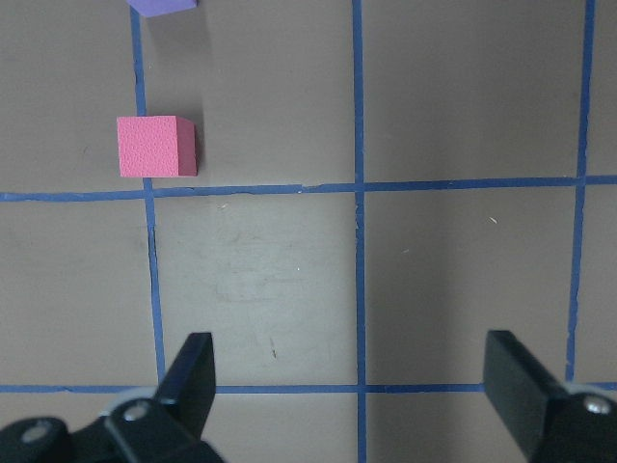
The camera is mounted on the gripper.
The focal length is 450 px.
What is the Euclidean distance between the surface at 481,424 and the surface at 77,233?
20.7 in

Tell me the distance between the camera and the surface at 159,371.
21.4 in

At what distance from the camera does the surface at 481,424 appear?
21.0 in

